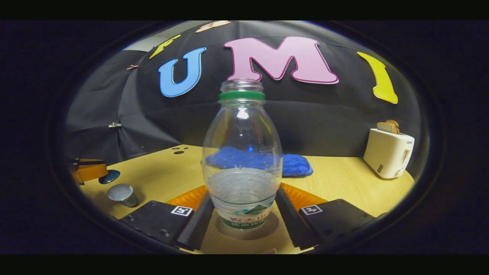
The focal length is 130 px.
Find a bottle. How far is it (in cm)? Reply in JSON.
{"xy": [242, 159], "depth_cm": 8.8}
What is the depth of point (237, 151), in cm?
8.8
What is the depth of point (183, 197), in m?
0.106
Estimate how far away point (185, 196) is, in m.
0.109
